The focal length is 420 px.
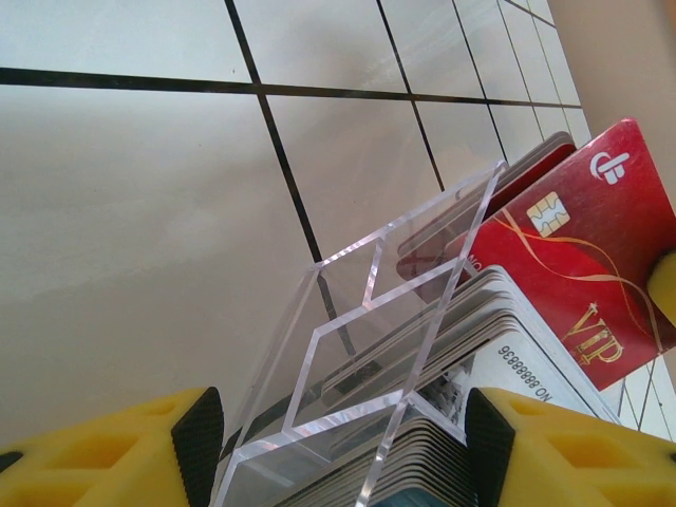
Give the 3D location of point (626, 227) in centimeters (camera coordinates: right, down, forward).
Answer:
(7.3, -0.7, 10.4)

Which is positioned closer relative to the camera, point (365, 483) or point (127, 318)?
point (365, 483)

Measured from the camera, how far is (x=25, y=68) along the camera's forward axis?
95 millimetres

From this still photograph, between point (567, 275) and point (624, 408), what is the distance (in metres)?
0.324

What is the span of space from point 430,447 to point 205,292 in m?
0.069

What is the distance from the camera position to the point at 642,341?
120 millimetres

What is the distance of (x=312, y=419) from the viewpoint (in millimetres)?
89

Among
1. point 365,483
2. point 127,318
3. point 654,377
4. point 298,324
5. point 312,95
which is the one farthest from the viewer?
point 654,377

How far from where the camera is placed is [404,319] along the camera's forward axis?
96mm

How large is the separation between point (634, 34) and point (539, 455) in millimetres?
623

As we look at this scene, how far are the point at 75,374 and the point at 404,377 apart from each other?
7.0cm

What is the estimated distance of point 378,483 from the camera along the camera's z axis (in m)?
0.078

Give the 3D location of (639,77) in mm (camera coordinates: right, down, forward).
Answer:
(369, -217, 504)

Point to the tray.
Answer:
[354,318]

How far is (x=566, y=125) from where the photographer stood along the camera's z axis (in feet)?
1.395

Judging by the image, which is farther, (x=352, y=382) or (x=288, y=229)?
(x=288, y=229)

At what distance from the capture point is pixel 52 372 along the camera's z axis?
0.086m

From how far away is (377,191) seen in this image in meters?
0.177
